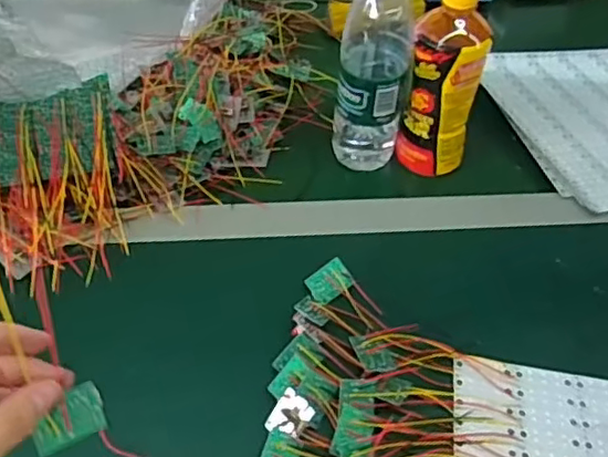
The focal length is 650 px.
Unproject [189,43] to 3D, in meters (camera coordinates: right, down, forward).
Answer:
(-0.135, -0.218, 0.758)

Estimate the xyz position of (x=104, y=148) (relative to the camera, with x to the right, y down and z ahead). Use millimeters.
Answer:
(-184, -73, 594)

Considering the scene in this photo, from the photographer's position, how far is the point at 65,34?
80.9 centimetres

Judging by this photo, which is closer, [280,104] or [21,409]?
[21,409]

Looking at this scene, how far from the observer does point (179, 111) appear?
658 mm

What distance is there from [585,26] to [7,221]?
1.054 meters

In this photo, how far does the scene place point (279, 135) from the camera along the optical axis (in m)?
0.691

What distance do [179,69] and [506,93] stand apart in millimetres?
369

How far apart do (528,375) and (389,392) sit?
116 mm

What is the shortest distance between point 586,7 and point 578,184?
26.38 inches

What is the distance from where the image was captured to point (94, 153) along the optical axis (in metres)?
0.591

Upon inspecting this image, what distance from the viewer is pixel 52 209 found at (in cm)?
56.3

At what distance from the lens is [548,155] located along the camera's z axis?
0.671 m

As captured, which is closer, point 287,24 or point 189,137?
point 189,137

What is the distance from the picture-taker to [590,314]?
0.576 m

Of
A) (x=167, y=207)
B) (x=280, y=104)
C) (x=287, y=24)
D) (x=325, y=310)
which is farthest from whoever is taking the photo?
(x=287, y=24)

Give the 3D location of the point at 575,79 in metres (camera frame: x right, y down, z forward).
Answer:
(0.324, -0.179, 0.781)

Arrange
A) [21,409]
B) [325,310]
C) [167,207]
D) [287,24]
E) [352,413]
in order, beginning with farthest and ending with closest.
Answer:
[287,24] > [167,207] > [325,310] > [352,413] > [21,409]

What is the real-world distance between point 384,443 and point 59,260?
30.2 cm

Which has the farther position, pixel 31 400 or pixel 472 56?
pixel 472 56

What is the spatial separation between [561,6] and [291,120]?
0.546m

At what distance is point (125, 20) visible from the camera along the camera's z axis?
2.775 ft

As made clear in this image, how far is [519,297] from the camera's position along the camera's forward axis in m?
0.581
